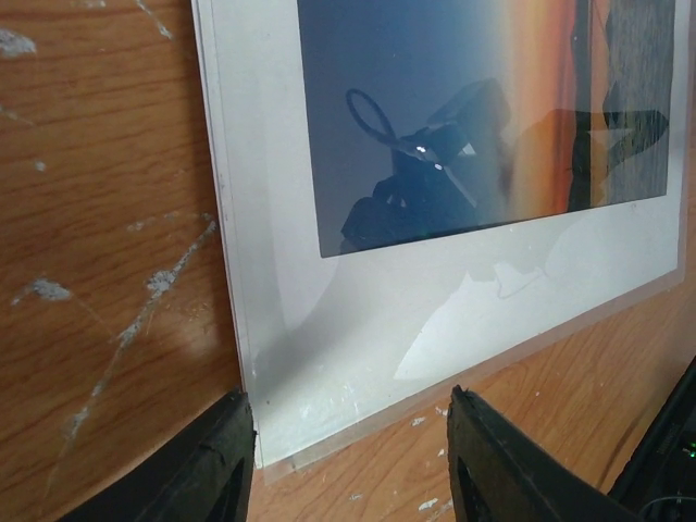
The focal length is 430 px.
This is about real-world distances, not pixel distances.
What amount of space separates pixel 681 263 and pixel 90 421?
368 mm

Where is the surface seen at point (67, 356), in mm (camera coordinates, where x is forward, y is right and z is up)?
(86, -57, -19)

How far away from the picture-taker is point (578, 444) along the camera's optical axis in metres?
0.231

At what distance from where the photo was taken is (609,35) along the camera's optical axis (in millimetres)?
205

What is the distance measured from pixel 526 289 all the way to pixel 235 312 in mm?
131

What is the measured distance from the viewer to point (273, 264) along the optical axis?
0.111m

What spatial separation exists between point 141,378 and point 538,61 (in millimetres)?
182

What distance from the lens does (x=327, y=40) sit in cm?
11.4

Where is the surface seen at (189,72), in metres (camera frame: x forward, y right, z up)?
(0.096, -0.035, 0.043)

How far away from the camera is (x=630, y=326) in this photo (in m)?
0.260

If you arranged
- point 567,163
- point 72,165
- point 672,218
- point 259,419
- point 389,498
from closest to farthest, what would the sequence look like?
point 72,165
point 259,419
point 389,498
point 567,163
point 672,218

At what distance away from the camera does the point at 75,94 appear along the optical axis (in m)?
0.083

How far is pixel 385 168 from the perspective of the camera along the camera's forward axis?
0.130 m

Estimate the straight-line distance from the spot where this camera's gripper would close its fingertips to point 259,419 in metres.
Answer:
0.031

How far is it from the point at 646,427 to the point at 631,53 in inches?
9.63

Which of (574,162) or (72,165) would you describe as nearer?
(72,165)

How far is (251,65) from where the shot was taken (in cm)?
10.2

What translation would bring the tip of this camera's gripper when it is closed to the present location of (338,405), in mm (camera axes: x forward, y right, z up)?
(33, -3, -8)

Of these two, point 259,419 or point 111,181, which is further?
point 259,419

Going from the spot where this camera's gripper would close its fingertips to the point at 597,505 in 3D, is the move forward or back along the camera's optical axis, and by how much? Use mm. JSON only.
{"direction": "back", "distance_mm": 44}

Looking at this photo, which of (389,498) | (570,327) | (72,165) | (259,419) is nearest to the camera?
(72,165)

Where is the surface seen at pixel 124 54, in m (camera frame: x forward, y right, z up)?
(0.088, -0.046, 0.043)

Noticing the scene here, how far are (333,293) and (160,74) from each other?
0.227 ft

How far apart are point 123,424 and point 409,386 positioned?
8.9cm

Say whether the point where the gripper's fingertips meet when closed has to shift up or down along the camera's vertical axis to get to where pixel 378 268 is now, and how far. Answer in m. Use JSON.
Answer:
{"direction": "up", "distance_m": 0.033}

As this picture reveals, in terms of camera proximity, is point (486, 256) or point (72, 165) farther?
point (486, 256)

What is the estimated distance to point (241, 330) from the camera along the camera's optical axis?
0.353 ft
